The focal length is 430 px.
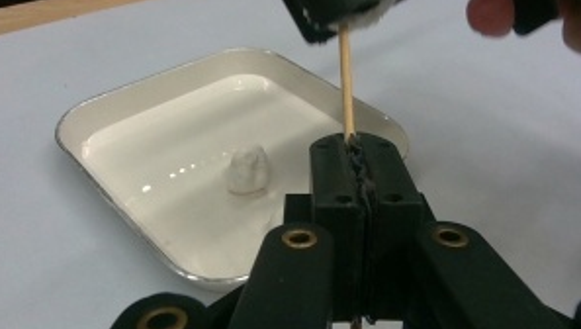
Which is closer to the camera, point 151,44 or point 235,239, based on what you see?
point 235,239

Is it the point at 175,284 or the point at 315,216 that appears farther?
the point at 175,284

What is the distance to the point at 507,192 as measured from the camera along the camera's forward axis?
0.779 ft

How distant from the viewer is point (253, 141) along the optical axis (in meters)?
0.253

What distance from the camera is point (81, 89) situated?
0.930 feet

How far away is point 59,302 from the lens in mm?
176

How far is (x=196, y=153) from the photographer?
0.243 m

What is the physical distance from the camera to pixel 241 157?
23.7 centimetres

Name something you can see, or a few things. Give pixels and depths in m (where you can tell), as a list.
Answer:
- thin wooden skewer [345, 85]
- white tray [137, 89]: 0.260 m

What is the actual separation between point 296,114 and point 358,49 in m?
0.113

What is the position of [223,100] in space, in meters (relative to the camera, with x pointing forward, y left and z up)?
(0.281, 0.043, 0.042)

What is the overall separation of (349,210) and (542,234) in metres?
0.188

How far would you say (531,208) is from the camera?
0.755 ft

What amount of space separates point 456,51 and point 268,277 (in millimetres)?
351

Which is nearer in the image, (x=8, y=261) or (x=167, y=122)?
(x=8, y=261)

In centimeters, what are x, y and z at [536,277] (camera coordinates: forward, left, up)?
(19.8, -11.8, -5.4)

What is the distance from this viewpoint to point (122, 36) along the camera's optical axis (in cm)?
33.9

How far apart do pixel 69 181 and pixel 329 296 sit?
20.3 cm
